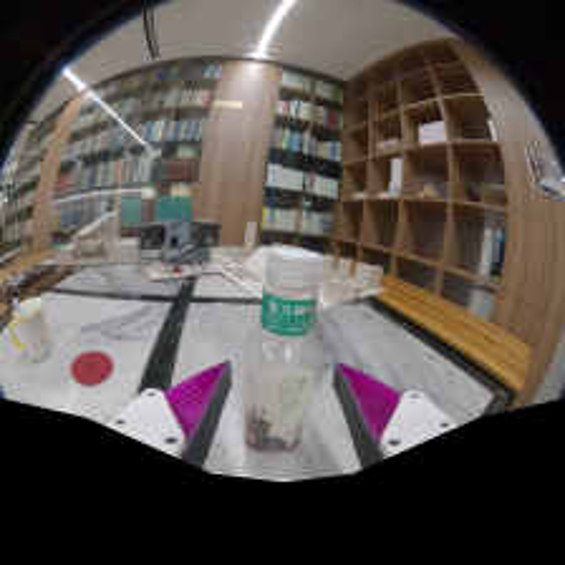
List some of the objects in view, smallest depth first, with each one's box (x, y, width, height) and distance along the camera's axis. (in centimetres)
- clear plastic bottle: [245, 247, 78, 204]; 15.2 cm
- white box: [419, 121, 27, 23]; 121.5 cm
- white box: [388, 159, 16, 33]; 157.1 cm

